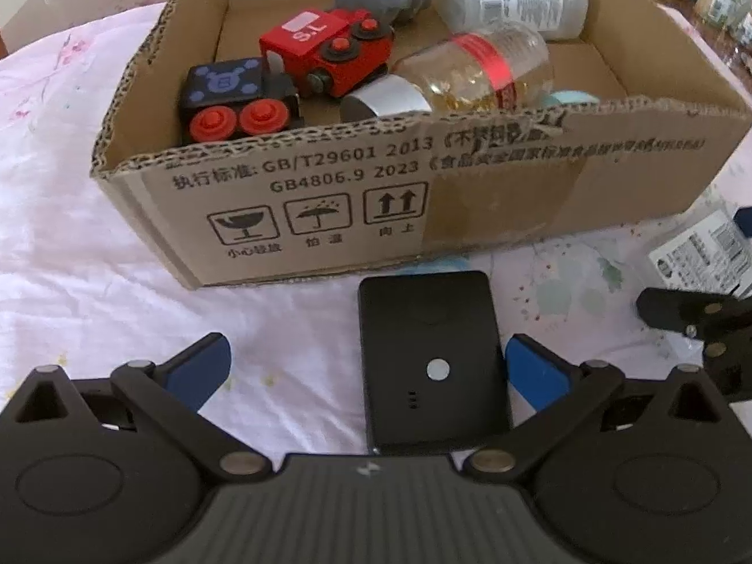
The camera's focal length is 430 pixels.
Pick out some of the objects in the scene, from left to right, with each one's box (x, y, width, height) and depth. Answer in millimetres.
red toy train: [259, 10, 135, 88]; 175 mm
clear bottle: [340, 22, 213, 100]; 156 mm
black rectangular device: [359, 271, 152, 184]; 142 mm

